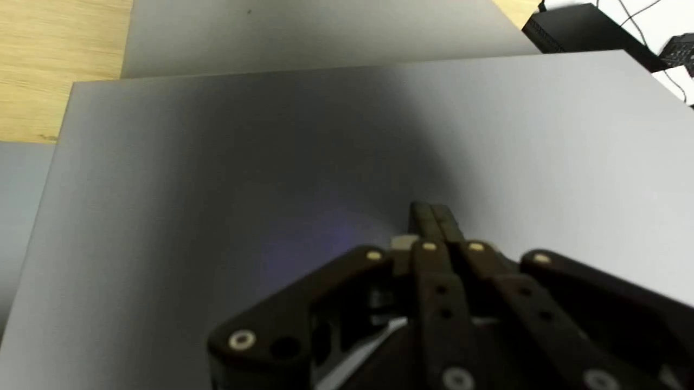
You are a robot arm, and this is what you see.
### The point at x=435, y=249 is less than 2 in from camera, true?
No

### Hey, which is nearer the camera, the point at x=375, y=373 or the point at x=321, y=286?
The point at x=375, y=373

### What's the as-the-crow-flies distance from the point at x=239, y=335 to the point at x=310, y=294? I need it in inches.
About 0.8 in

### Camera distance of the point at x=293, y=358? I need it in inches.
About 3.4 in

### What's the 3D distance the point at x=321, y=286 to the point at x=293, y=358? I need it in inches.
About 0.9 in

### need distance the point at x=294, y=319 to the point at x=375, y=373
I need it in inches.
About 0.9 in

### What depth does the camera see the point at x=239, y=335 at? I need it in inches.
About 3.4 in

